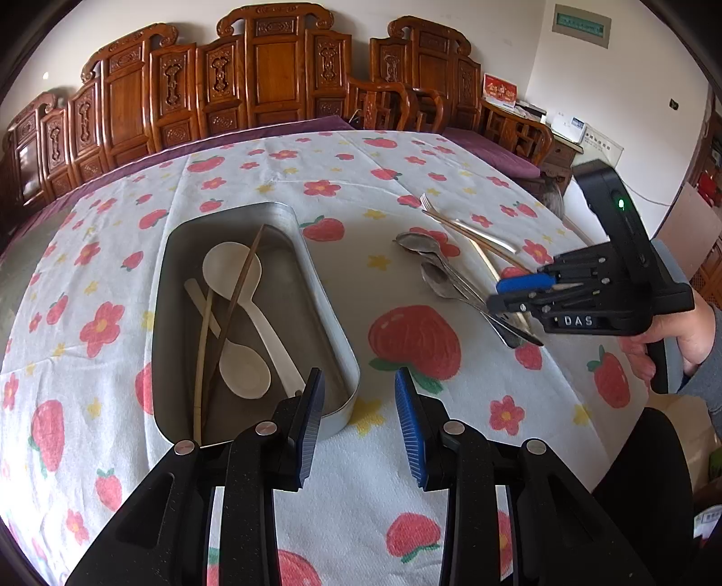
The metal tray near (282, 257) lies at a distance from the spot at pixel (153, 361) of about 170 mm.
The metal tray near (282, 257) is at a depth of 271 mm.
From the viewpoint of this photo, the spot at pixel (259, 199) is 344 mm away.
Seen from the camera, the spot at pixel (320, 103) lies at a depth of 996 mm.
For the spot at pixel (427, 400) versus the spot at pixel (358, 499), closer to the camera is the spot at pixel (427, 400).
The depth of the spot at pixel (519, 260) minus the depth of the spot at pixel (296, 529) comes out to 191 mm.
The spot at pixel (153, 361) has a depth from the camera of 129 mm.
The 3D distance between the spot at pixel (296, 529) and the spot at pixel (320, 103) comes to 1373 mm.
